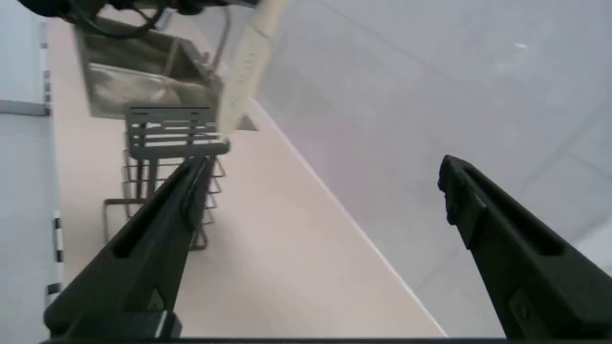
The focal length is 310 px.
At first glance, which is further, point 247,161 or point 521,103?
point 247,161

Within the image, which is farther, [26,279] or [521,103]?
[26,279]

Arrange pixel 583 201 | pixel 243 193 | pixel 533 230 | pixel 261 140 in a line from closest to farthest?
pixel 533 230, pixel 583 201, pixel 243 193, pixel 261 140

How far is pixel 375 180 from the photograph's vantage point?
2.528 feet

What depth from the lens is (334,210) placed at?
731mm

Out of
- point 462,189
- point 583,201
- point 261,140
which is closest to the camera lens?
point 462,189

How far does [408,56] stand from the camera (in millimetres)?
683

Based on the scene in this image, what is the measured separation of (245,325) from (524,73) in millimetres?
600

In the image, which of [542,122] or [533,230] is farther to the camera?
[542,122]

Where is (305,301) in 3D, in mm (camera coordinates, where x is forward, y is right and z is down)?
(515, 1, 212)

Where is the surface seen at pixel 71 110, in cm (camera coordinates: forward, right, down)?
(65.4, -49.6, -13.4)

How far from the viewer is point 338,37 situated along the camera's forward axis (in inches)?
33.24

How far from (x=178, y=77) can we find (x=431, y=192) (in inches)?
37.94

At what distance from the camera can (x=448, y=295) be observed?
2.087 feet

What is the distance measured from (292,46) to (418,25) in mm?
462

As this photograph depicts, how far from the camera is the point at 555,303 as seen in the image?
0.06 metres

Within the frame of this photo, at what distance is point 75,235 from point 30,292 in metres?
0.85

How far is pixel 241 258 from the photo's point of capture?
531mm

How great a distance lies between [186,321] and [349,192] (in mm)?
523

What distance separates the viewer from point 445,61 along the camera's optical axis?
2.031 ft

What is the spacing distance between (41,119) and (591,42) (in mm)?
2114

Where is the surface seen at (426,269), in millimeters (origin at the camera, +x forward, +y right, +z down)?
(672, 264, 209)

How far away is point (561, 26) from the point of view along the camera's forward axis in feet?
1.56
